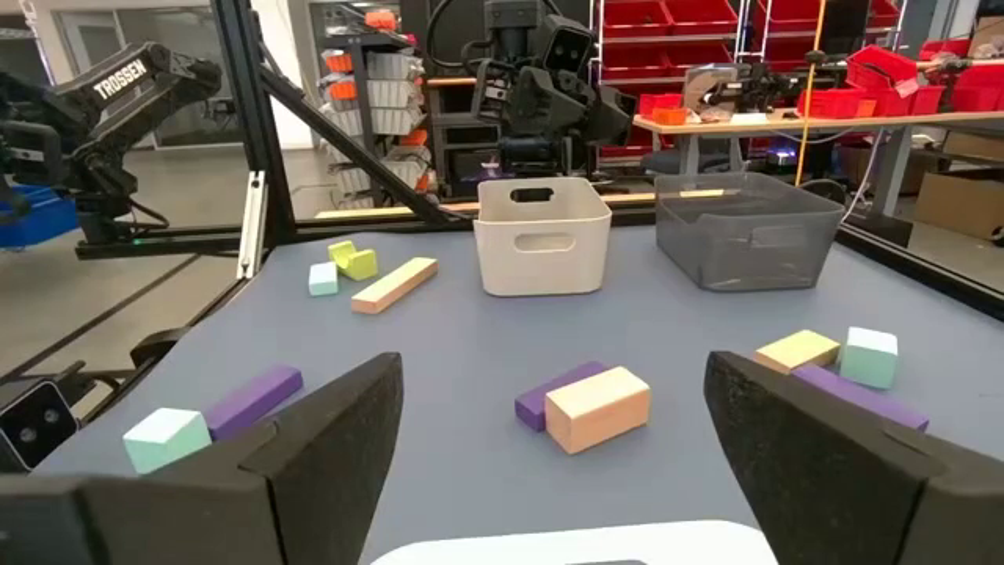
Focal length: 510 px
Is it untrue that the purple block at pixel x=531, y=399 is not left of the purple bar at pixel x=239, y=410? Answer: No.
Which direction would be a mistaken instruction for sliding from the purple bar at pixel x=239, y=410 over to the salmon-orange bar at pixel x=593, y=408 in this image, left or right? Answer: Left.
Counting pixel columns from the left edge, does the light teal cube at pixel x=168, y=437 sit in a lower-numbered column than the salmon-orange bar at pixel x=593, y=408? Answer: Yes.
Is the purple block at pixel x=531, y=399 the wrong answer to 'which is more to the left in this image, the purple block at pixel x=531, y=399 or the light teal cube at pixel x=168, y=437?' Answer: Yes.
